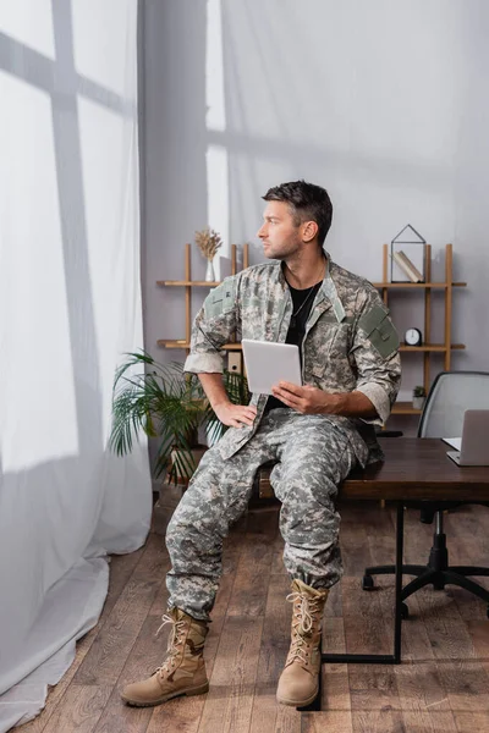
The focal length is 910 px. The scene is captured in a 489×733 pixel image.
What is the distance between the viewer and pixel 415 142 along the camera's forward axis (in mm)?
4883

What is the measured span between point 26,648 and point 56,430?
2.55 feet

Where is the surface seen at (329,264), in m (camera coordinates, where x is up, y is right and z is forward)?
(0.33, 0.27, 2.94)

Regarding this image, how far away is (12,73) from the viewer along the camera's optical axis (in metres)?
2.71

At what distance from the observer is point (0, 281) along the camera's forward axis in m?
2.63

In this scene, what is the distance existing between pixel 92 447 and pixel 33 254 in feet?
3.44

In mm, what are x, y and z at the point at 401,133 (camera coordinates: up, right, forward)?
(1243, 838, 4883)

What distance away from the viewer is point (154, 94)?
4938 mm

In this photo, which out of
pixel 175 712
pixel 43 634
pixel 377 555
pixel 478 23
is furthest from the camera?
pixel 478 23

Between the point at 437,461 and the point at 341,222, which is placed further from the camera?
the point at 341,222

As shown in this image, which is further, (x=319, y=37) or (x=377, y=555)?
(x=319, y=37)

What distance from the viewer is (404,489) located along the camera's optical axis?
2516mm

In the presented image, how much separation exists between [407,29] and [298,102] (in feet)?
2.23

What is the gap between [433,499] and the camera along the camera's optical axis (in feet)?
8.16

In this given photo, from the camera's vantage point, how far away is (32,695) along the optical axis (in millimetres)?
2521

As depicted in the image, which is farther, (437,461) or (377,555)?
(377,555)

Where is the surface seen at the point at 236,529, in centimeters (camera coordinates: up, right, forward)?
(-79, -4, 444)

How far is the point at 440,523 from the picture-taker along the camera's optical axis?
11.0 ft

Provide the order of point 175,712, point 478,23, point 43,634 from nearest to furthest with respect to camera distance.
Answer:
point 175,712, point 43,634, point 478,23

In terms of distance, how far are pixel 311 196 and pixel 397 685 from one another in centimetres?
149

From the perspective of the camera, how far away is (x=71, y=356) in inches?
134

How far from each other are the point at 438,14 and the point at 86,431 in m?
2.93

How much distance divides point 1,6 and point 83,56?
100cm
